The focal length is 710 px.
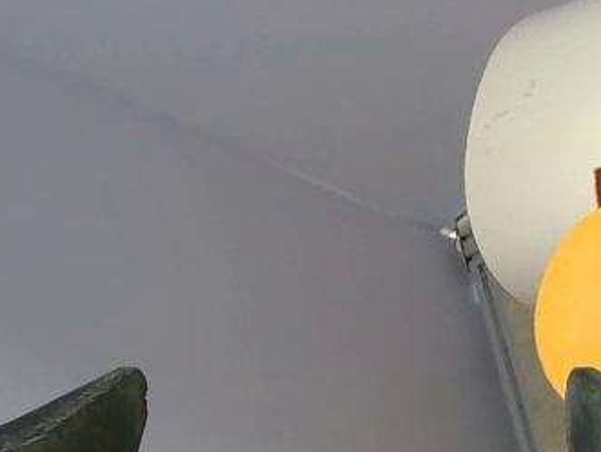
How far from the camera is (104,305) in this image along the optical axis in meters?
0.528

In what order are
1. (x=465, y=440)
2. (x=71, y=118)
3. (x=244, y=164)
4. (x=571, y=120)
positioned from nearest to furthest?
1. (x=571, y=120)
2. (x=71, y=118)
3. (x=465, y=440)
4. (x=244, y=164)

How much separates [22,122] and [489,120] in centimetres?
36.2

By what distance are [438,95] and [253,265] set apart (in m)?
0.244

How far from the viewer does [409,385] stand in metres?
0.658

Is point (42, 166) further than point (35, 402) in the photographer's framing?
Yes

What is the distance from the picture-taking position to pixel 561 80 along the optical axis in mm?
393

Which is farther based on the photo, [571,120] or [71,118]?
[71,118]

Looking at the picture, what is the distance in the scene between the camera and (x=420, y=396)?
0.657m

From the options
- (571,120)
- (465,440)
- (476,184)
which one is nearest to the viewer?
(571,120)

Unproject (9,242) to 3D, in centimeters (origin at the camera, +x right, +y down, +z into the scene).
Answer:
(-19.8, 1.2, 51.5)

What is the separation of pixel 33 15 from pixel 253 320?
0.299m

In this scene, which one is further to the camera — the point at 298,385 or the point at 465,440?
the point at 465,440

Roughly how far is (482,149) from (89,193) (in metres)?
0.312

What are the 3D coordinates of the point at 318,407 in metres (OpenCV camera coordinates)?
(0.016, 0.151, 0.583)

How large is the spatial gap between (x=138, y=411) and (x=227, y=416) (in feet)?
1.311

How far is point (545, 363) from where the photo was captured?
0.235 metres

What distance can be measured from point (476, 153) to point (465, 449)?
33.4 cm

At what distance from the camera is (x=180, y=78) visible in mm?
653

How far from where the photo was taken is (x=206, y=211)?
63.9 centimetres

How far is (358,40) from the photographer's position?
2.078 ft

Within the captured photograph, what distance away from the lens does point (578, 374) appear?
0.133m

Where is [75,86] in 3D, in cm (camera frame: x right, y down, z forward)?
(-18.9, -11.8, 63.6)
